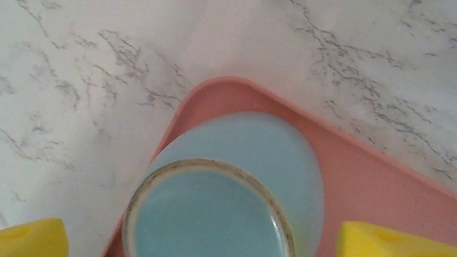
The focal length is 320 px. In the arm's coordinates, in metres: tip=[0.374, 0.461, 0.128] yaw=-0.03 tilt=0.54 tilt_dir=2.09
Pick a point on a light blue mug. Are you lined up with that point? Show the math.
Light blue mug: pixel (224, 223)
Spot straight below the gripper: (206, 230)
Gap right in the picture ≈ 0.006 m
Gap up in the picture ≈ 0.003 m
Picture right, in the arm's axes = (cos(yaw), sin(yaw)) = (cos(-0.03), sin(-0.03)) = (1.000, -0.030)
Picture up, in the arm's axes = (-sin(yaw), cos(yaw)) = (0.030, 1.000)
Move = gap right × picture right + gap up × picture up = 0.006 × (1.000, -0.030) + 0.003 × (0.030, 1.000) = (0.006, 0.003) m
Target = tip + move = (0.374, 0.461) + (0.006, 0.003) = (0.380, 0.464) m
Distance to move = √(0.006² + 0.003²) = 0.007 m
Lined up (within 0.02 m)? 0.007 < 0.02, so yes
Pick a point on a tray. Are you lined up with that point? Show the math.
Tray: pixel (370, 187)
Spot straight below the gripper: (206, 230)
Gap right in the picture ≈ 0.065 m
Gap up in the picture ≈ -0.003 m
Picture right, in the arm's axes = (cos(yaw), sin(yaw)) = (cos(-0.03), sin(-0.03)) = (1.000, -0.030)
Picture up, in the arm's axes = (-sin(yaw), cos(yaw)) = (0.030, 1.000)
Move = gap right × picture right + gap up × picture up = 0.065 × (1.000, -0.030) + (-0.003) × (0.030, 1.000) = (0.065, -0.005) m
Target = tip + move = (0.374, 0.461) + (0.065, -0.005) = (0.439, 0.456) m
Distance to move = √(0.065² + (-0.005)²) = 0.065 m
Lined up (within 0.02 m)? 0.065 ≥ 0.02, so no
